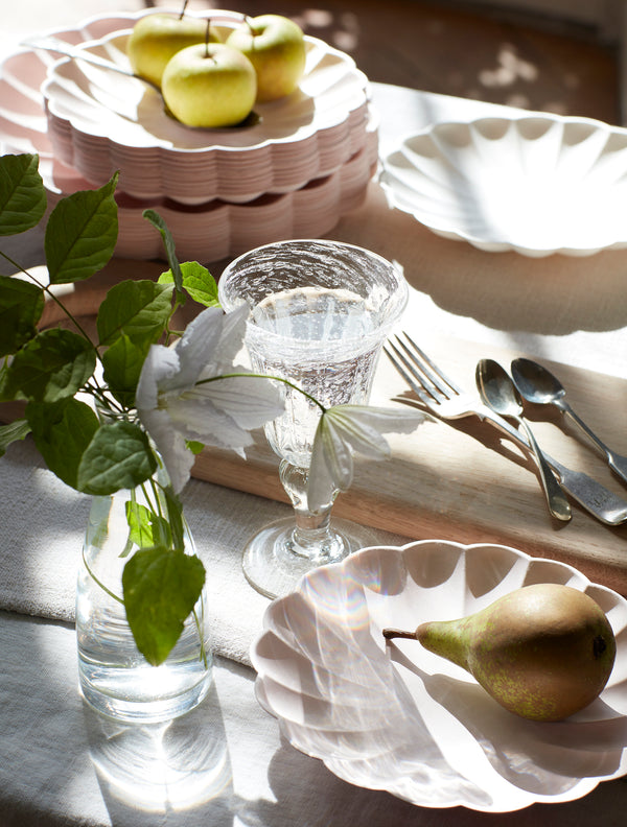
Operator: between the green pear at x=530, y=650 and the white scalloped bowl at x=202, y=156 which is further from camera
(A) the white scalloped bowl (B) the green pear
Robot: (A)
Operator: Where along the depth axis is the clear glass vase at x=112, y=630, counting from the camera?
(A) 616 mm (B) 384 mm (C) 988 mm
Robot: (A)
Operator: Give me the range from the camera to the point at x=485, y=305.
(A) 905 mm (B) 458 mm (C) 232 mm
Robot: (A)
